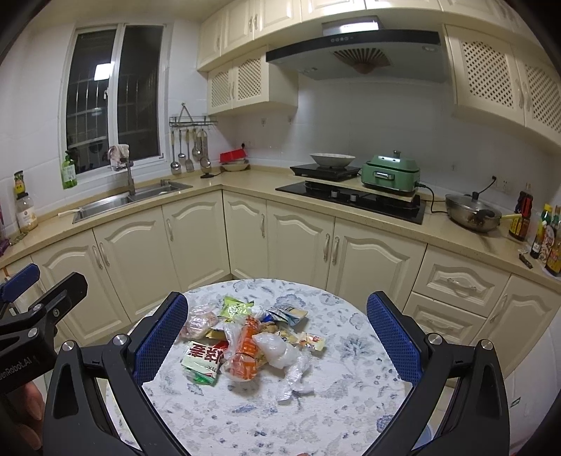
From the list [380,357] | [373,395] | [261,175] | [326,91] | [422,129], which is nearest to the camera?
[373,395]

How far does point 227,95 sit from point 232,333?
1.763 m

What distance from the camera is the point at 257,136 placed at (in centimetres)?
184.5

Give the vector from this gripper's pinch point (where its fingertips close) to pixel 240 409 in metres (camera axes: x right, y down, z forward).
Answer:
(-0.059, 0.253, 0.131)

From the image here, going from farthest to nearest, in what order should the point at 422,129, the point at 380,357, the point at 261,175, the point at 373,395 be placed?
the point at 261,175
the point at 422,129
the point at 380,357
the point at 373,395

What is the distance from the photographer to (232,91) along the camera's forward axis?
1.452 m

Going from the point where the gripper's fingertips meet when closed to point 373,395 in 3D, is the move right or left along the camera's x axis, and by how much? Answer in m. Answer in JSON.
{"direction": "right", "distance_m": 0.169}

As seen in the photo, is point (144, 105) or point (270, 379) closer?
point (270, 379)

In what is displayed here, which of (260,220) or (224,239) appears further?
(224,239)

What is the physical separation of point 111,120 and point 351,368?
2029 mm

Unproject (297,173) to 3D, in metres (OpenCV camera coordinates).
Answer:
(0.115, -0.307, 1.135)

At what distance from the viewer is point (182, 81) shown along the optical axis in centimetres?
144.2

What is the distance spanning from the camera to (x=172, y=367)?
324 millimetres

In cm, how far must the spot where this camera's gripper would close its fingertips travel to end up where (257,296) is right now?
43.2

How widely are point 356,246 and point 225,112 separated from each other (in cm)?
154.3

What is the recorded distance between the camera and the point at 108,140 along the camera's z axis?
123.3cm

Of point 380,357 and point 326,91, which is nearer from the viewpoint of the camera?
point 380,357

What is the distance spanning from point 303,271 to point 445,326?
31.58 inches

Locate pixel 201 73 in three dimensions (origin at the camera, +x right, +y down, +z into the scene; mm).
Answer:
(-686, -1454, 1525)

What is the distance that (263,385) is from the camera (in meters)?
0.308

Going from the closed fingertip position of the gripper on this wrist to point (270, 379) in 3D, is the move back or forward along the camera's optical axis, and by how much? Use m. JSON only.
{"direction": "forward", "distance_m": 0.193}

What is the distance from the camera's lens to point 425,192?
42.00 inches

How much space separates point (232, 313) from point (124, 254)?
961 mm

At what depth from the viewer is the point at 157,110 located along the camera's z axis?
1.450 metres

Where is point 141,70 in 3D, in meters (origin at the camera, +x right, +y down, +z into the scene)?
(-1.136, -1.356, 1.179)

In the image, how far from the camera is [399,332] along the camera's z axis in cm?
7.4

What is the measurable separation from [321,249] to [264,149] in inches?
47.21
